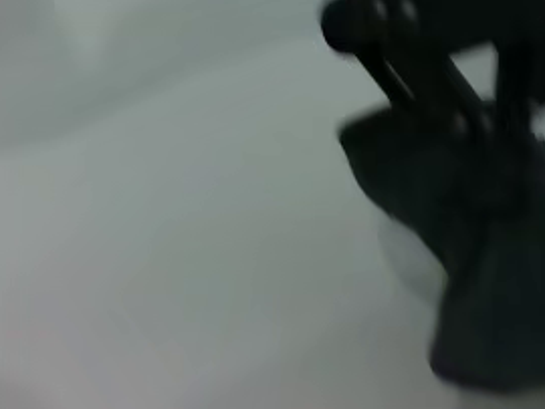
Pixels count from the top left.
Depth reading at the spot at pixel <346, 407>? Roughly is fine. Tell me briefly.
Around 397 millimetres.
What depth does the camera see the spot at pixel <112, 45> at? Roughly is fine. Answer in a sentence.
That's 543 millimetres.
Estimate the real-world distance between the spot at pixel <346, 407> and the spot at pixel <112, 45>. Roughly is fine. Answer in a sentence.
It comes to 221 millimetres.
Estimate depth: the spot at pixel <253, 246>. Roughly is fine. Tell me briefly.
450 millimetres or so.
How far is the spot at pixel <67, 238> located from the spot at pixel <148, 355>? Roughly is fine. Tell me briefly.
Roughly 65 millimetres in a straight line.
